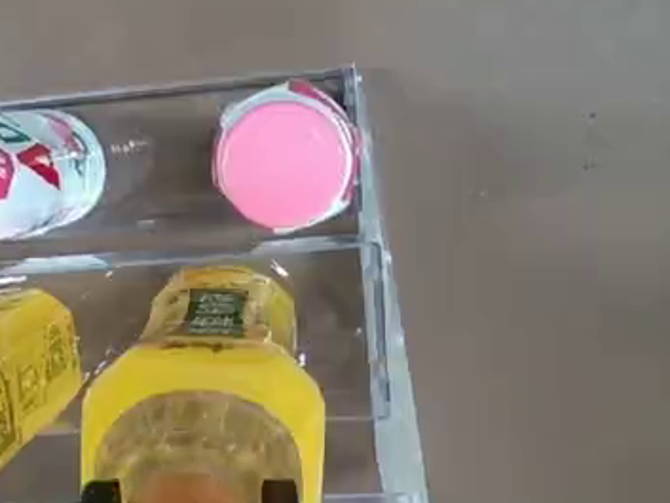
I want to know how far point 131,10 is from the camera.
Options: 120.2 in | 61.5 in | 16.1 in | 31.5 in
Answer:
16.1 in
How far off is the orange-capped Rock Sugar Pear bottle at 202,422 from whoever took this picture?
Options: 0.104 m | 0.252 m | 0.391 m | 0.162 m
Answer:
0.162 m
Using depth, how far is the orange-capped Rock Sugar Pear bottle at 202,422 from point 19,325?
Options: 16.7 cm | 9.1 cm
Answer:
16.7 cm
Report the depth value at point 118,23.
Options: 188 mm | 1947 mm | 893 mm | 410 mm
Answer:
410 mm
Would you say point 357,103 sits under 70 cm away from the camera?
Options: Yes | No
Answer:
Yes
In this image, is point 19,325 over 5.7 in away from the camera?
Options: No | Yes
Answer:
Yes
